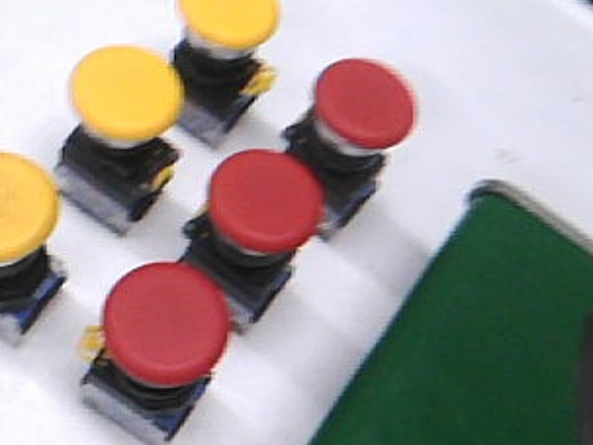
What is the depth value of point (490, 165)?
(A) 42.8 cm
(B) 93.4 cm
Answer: A
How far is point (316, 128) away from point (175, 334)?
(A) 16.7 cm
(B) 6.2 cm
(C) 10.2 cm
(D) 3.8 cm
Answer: C
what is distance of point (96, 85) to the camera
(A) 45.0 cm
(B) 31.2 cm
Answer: B
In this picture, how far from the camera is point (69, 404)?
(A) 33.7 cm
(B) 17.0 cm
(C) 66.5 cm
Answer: A
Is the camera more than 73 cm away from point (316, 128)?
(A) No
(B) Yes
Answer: A
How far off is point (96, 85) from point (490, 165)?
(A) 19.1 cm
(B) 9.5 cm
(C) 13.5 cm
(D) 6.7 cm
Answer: A
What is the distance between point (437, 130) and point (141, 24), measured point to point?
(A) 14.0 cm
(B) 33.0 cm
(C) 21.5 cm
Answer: A
